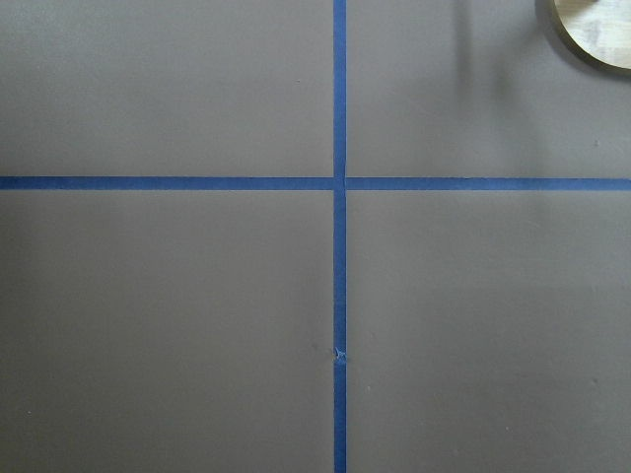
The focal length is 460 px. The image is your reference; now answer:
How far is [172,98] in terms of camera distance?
347 mm

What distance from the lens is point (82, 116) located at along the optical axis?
344 millimetres

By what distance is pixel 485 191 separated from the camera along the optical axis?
0.360 metres

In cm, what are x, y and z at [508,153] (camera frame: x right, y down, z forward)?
(15.1, -6.8, 36.1)

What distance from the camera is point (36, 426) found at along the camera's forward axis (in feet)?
1.132

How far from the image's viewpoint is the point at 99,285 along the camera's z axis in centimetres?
34.6

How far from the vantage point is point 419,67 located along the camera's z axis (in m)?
0.356

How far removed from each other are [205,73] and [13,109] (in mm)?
146

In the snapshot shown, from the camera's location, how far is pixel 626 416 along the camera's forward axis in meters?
0.368

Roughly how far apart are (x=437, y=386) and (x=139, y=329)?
234 millimetres

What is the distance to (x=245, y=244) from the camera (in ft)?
1.153

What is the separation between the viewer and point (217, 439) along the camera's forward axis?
0.352m

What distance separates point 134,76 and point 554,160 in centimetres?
33.2

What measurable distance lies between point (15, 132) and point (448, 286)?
34.9cm

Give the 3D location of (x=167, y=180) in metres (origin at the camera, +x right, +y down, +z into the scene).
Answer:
(-0.113, -0.044, 0.348)

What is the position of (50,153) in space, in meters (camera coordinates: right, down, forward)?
(-0.199, -0.065, 0.343)

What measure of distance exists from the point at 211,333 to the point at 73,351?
104mm

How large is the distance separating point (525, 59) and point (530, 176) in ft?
0.303
